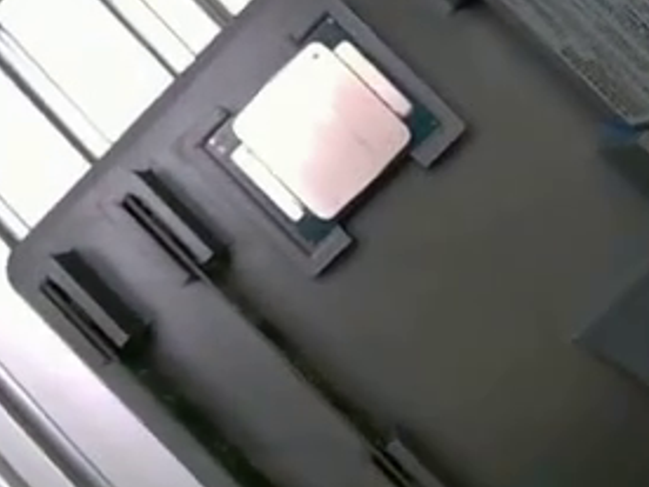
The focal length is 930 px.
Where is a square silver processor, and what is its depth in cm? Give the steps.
Position in the image: (323, 128)
Edges: (275, 177), (378, 74)
Apparent size = sqrt((378 - 275)**2 + (177 - 74)**2) = 146 px
Actual size ~ 4.3 cm
Distance = focal length * actual size / apparent size = 930 * 4.3 / 146 = 27.4 cm
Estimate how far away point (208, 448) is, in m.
0.286
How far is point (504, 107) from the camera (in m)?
0.277
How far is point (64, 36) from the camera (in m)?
0.305
